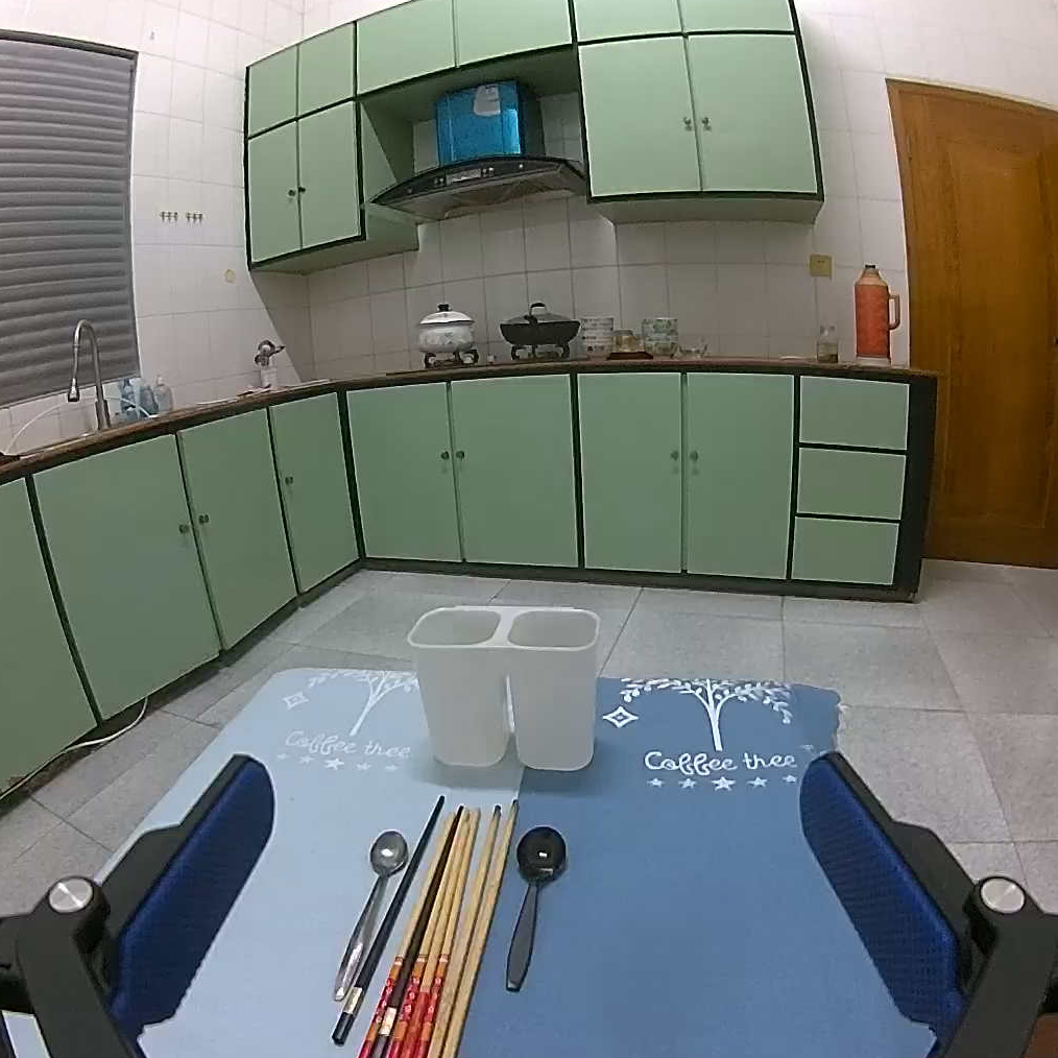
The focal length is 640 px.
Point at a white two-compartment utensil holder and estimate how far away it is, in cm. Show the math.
Pixel: (481, 657)
Endpoints: (419, 683), (594, 689)
Apparent span = √((594 - 419)² + (689 - 683)²) = 175 px
Real span ≈ 14.2 cm
Distance from the camera = focal length · real span / apparent span = 640 · 14.2 / 175 = 51.9 cm
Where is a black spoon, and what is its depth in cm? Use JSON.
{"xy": [538, 846], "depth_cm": 42.8}
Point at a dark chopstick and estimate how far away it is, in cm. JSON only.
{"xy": [382, 935], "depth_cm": 36.3}
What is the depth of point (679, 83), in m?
1.609
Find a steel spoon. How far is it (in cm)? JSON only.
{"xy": [388, 850], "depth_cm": 43.4}
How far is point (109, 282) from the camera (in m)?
1.726
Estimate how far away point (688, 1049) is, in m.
0.276
